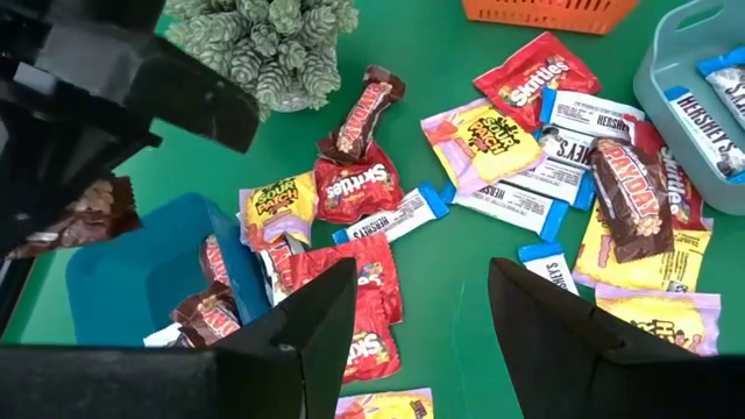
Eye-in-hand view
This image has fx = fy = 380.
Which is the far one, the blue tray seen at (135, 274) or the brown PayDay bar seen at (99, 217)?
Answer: blue tray
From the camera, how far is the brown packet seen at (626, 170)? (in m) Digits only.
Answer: 0.264
